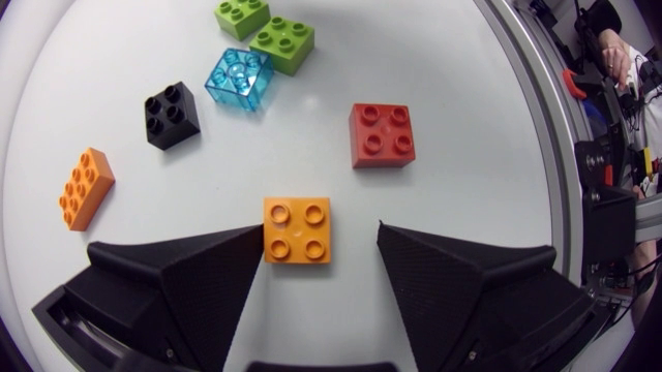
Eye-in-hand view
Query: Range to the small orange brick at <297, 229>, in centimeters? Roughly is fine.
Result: 11 centimeters
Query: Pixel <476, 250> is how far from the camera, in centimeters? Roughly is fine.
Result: 6 centimeters
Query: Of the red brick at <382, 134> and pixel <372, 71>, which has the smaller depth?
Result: the red brick at <382, 134>
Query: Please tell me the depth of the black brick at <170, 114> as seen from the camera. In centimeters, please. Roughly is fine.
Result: 12 centimeters
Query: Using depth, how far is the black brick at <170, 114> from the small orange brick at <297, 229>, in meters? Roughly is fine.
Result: 0.10 meters
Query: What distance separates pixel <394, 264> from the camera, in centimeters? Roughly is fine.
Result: 10 centimeters
